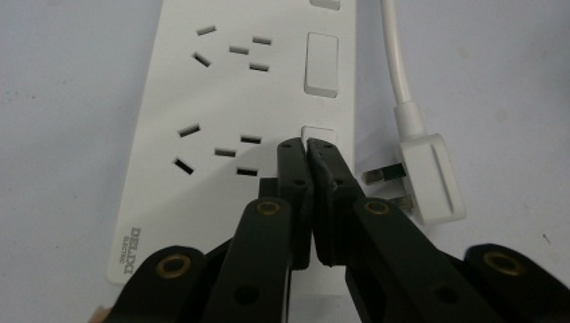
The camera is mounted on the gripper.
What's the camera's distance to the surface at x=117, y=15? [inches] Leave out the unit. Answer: 5.5
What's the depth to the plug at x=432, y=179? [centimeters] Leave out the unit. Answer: 11.0
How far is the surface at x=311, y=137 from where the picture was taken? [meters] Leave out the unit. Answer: 0.108
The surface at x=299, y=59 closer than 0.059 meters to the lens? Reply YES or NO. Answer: NO.
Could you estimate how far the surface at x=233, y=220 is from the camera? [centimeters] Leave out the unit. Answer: 10.3
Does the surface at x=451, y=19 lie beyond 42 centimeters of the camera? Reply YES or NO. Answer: NO.
